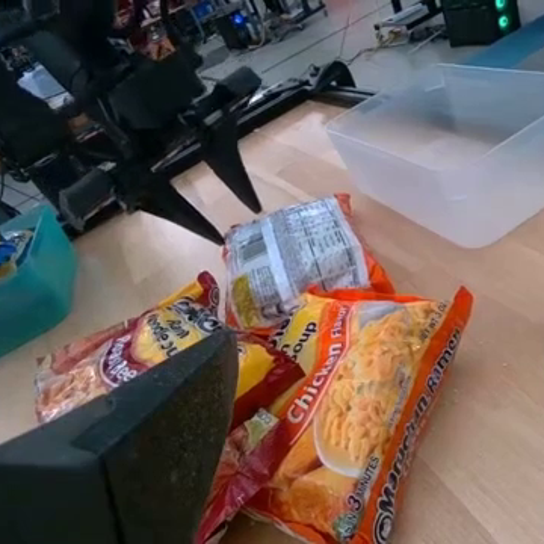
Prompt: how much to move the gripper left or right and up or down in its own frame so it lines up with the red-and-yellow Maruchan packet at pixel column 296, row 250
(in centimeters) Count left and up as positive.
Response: (4.2, -5.0)

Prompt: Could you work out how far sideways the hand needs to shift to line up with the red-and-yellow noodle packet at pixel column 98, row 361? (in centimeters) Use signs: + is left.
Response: 14.2

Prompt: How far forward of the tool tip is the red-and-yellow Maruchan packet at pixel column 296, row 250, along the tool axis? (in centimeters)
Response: 22.4

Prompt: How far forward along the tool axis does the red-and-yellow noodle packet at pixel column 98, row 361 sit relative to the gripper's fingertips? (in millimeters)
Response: 132

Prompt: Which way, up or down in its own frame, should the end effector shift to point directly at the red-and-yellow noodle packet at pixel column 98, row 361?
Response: down

